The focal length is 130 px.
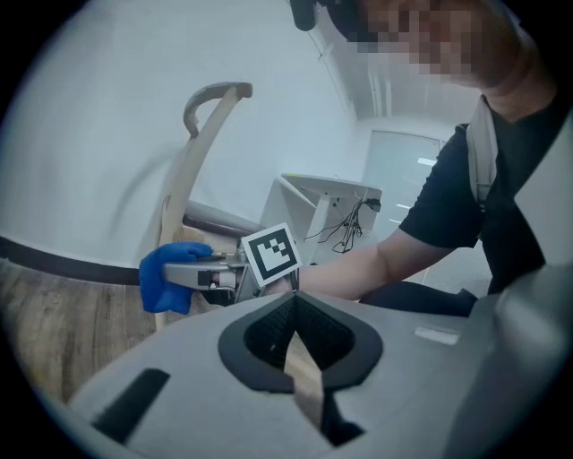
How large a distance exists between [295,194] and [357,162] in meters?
1.385

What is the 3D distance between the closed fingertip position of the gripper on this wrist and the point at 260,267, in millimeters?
66

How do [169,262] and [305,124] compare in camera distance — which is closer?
[169,262]

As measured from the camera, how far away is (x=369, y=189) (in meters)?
0.577

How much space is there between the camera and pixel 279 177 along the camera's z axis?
2.930 ft

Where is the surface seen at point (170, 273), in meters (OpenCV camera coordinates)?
(-0.159, 0.061, 0.142)

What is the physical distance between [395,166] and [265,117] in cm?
183.4

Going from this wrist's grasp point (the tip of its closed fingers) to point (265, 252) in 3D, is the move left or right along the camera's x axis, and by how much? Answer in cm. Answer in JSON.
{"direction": "left", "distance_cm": 3.8}

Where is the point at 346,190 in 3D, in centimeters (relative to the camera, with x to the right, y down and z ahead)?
(30.1, -20.1, 67.7)

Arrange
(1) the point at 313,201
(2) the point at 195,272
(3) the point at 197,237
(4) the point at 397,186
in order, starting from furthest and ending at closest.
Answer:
(4) the point at 397,186
(1) the point at 313,201
(3) the point at 197,237
(2) the point at 195,272

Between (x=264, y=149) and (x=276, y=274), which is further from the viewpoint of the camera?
(x=264, y=149)

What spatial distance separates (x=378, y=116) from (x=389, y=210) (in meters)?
1.732

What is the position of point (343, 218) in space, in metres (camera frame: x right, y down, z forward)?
(0.485, -0.090, 1.172)

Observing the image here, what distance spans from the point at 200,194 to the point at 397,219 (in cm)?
196.3

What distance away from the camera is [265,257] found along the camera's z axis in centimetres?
16.5

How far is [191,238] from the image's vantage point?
19.8cm

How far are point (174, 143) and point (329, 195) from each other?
80.6 cm

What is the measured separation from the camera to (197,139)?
168 millimetres

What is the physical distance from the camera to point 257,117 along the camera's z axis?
0.619 metres

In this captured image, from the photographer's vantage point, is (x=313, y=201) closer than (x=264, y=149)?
No

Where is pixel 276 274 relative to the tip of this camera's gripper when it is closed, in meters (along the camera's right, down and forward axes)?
(-0.025, 0.006, 0.057)

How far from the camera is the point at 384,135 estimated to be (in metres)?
1.623

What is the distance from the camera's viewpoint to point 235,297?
0.167 m

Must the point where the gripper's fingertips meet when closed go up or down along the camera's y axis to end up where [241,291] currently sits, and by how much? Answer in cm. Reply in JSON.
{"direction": "down", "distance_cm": 2.7}

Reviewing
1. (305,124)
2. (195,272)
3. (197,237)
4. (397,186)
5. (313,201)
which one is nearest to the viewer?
(195,272)

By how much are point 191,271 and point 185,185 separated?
0.421ft

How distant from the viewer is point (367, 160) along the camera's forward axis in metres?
1.715
